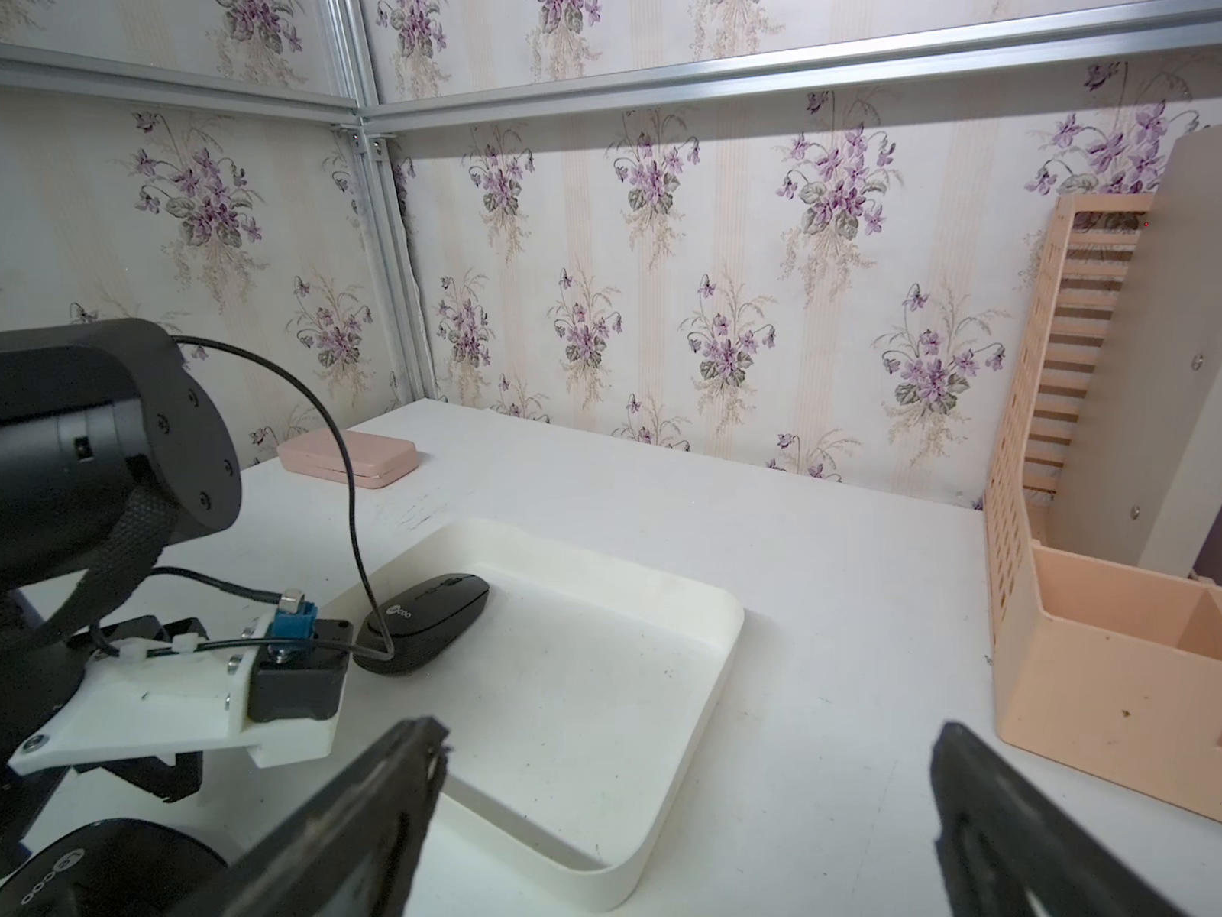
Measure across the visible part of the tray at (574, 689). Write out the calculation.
True size ≈ 19.6 cm
Edges: (463, 835), (579, 549)
Apparent size = √((579 - 463)² + (835 - 549)²) = 309 px
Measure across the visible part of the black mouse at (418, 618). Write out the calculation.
True size ≈ 5.1 cm
Edges: (398, 595), (444, 648)
Apparent size = √((444 - 398)² + (648 - 595)²) = 70 px
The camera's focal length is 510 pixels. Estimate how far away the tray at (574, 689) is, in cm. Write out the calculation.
Distance from the camera = focal length × true size / apparent size = 510 × 19.6 / 309 = 32.3 cm
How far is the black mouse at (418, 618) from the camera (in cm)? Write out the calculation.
Distance from the camera = focal length × true size / apparent size = 510 × 5.1 / 70 = 37.2 cm
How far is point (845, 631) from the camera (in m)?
0.384
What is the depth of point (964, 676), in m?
0.344
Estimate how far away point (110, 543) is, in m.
0.173
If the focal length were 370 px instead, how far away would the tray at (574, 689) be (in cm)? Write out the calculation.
Distance from the camera = focal length × true size / apparent size = 370 × 19.6 / 309 = 23.5 cm
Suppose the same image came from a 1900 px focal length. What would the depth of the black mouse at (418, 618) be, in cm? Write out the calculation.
Distance from the camera = focal length × true size / apparent size = 1900 × 5.1 / 70 = 138.4 cm
